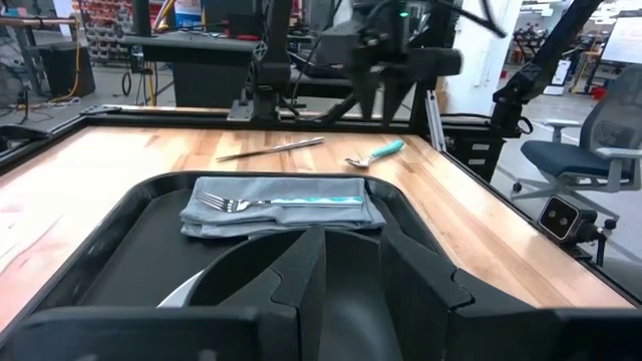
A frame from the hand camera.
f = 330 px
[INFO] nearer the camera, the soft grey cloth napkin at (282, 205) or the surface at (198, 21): the soft grey cloth napkin at (282, 205)
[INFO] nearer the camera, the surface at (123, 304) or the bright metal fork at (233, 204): the surface at (123, 304)
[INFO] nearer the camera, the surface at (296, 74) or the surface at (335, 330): the surface at (335, 330)
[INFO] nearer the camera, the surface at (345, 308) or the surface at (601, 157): the surface at (345, 308)
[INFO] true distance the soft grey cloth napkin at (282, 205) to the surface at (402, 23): 25 cm
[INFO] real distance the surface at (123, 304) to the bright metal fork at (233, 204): 16 cm
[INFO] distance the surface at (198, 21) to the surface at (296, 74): 49 cm
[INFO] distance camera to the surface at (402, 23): 36 cm
